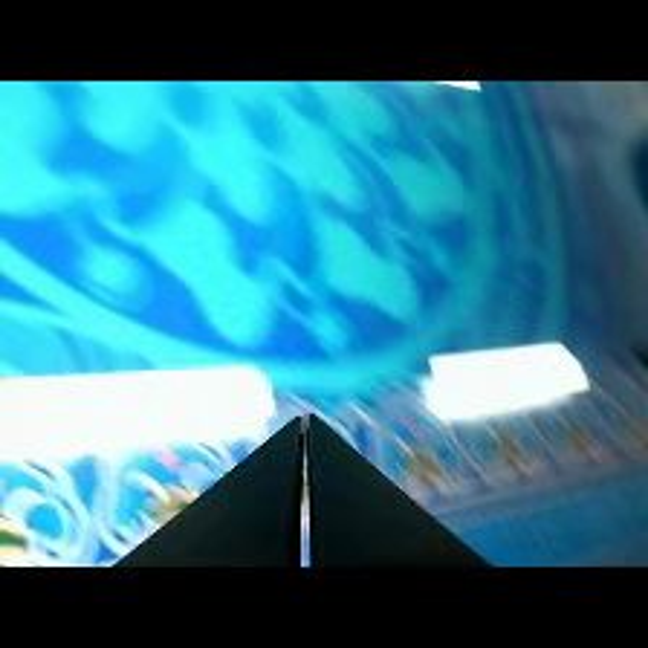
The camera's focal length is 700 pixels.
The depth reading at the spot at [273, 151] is 53.6 centimeters.
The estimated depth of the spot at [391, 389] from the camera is 53.5 centimeters.
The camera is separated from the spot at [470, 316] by 60.8 centimeters.
